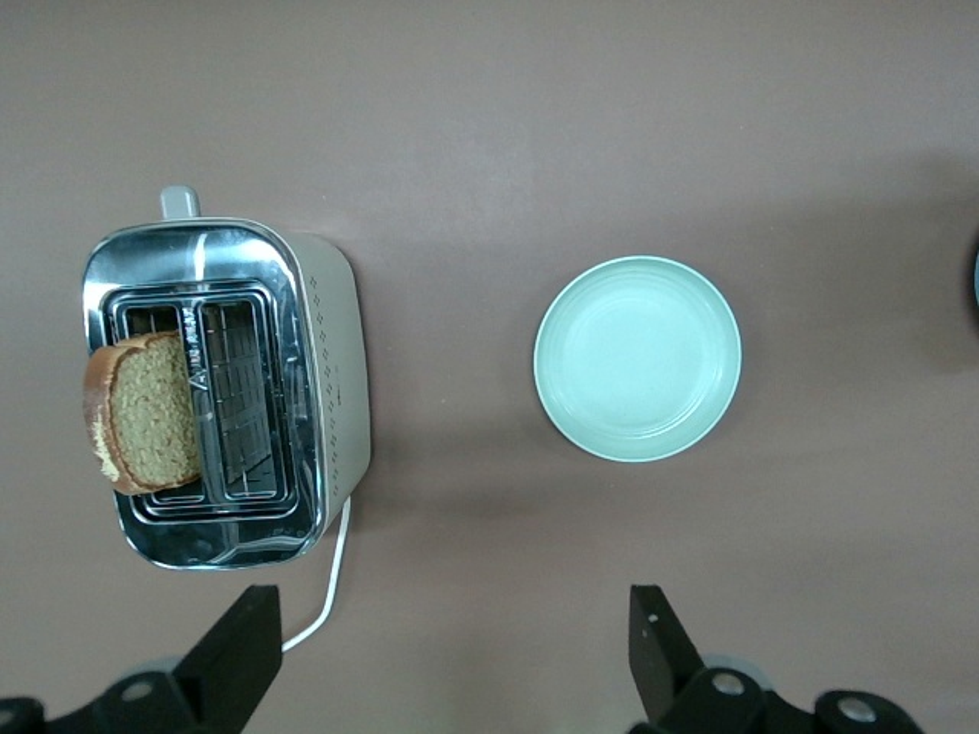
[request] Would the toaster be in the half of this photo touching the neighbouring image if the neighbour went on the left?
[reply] yes
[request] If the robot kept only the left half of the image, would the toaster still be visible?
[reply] yes
